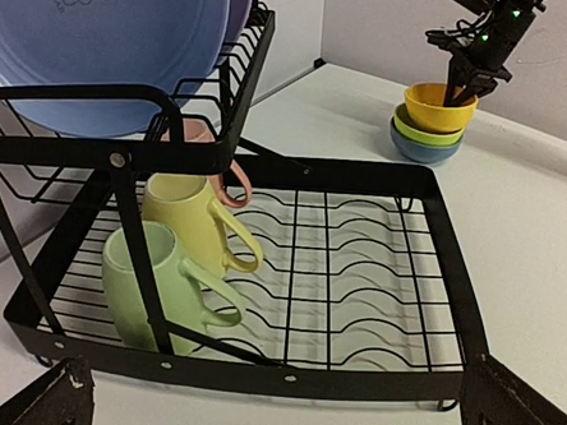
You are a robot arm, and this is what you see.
Measuring distance in pixels from the image's bottom edge, which of the yellow mug @ (180, 202) or the green mug @ (180, 278) is farther?
Answer:
the yellow mug
Which side, left or right, should the arm veer to deliberately nudge the yellow mug @ (180, 202)?
Answer:
left
